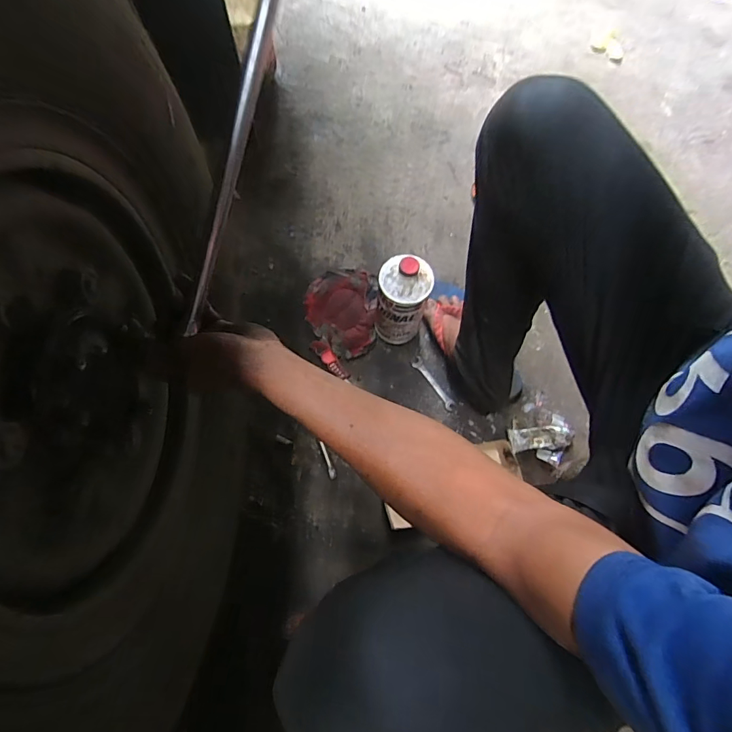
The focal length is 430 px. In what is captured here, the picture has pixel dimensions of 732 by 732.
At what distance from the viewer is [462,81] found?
1.061 meters

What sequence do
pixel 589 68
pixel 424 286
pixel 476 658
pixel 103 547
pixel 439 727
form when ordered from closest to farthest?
pixel 439 727 → pixel 476 658 → pixel 103 547 → pixel 424 286 → pixel 589 68

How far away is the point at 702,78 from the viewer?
1.077 metres

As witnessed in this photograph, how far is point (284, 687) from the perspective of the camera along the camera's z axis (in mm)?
271

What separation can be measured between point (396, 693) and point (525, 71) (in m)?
1.302

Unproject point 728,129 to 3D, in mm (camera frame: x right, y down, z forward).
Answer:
(849, -553, 1026)

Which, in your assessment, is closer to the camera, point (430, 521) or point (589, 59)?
point (430, 521)

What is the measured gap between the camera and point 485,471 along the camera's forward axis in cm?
34.9

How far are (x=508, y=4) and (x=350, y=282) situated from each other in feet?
3.384

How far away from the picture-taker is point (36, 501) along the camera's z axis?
0.325m

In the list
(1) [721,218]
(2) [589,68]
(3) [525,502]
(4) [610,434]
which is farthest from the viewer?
(2) [589,68]

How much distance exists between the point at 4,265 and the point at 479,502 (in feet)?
1.275

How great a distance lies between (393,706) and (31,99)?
42.6 centimetres

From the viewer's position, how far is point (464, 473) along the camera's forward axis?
340 millimetres

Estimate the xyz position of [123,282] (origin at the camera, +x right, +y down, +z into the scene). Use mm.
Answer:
(-250, -86, 449)

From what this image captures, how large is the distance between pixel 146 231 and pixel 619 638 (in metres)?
0.509

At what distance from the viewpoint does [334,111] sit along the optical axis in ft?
3.345

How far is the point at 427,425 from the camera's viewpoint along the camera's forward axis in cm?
36.9

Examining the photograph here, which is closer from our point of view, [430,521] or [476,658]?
[476,658]

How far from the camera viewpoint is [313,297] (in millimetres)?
852

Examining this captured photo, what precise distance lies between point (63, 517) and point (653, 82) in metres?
1.474

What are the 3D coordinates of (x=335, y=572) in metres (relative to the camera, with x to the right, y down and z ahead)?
(-0.049, 0.328, 0.677)

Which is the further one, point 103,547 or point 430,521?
point 103,547
